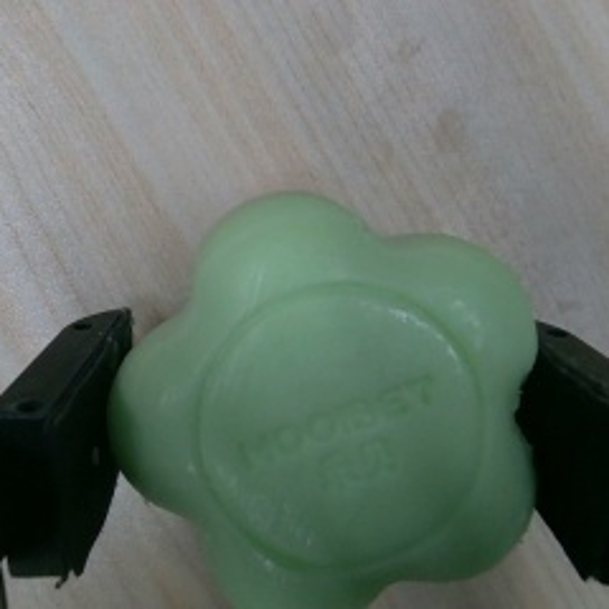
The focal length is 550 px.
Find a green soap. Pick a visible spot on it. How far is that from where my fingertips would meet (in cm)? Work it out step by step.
Where the fingertips would meet: at (299, 336), depth ≈ 11.2 cm
Green soap: at (313, 399), depth ≈ 6.3 cm
Ahead = object depth − fingertip depth = 6.3 − 11.2 = -4.9 cm
Right of the fingertips ≈ -0.2 cm
Down from the fingertips ≈ 0.4 cm
Straight-line distance = √(ahead² + right² + down²) = √((-4.9)² + (-0.2)² + 0.4²) = 4.9 cm
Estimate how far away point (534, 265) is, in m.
0.11
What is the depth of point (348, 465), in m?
0.07
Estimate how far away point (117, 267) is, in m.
0.11
